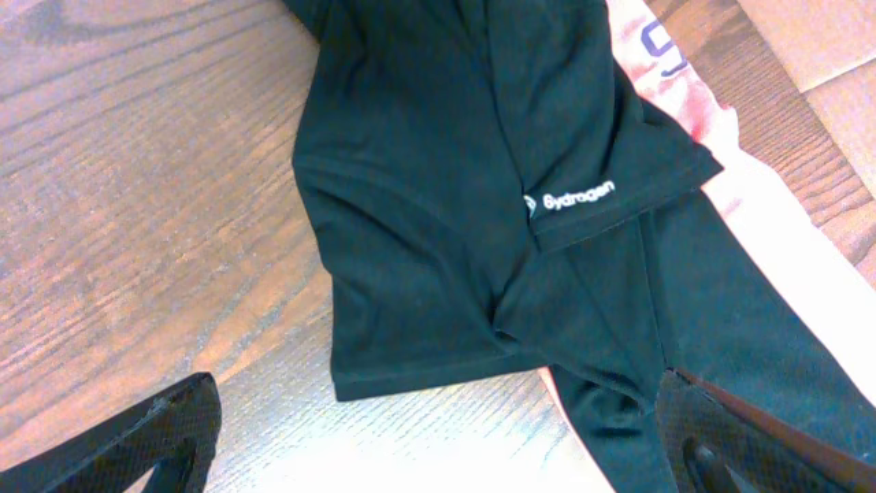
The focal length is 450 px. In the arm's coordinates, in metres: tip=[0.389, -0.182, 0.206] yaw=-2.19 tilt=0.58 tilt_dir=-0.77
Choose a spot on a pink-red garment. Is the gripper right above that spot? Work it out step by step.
Pink-red garment: at (819, 282)
Going straight down, the gripper lands at: (404, 339)
Gap right in the picture ≈ 0.313 m
Gap up in the picture ≈ 0.041 m
Picture right, in the arm's axes = (cos(yaw), sin(yaw)) = (cos(-2.19), sin(-2.19)) = (-0.580, -0.814)
Picture up, in the arm's axes = (-sin(yaw), cos(yaw)) = (0.814, -0.580)
Move = gap right × picture right + gap up × picture up = 0.313 × (-0.580, -0.814) + 0.041 × (0.814, -0.580) = (-0.148, -0.279) m
Target = tip + move = (0.389, -0.182) + (-0.148, -0.279) = (0.241, -0.461) m
Distance to move = √((-0.148)² + (-0.279)²) = 0.316 m
Lined up (within 0.02 m)? 0.316 ≥ 0.02, so no
